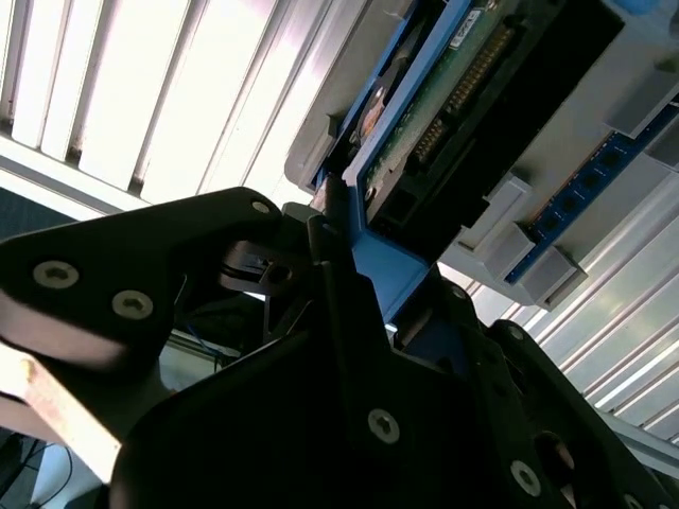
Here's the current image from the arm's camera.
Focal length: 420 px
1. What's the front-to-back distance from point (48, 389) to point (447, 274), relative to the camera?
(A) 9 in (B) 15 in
(A)
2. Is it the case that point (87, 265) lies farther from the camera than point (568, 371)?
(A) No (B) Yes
(A)
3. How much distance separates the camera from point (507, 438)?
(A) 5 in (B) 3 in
(B)
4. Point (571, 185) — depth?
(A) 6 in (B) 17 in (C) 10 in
(C)
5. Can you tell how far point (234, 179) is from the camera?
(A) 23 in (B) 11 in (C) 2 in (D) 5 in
(B)
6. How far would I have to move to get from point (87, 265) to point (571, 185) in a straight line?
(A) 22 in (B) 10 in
(B)
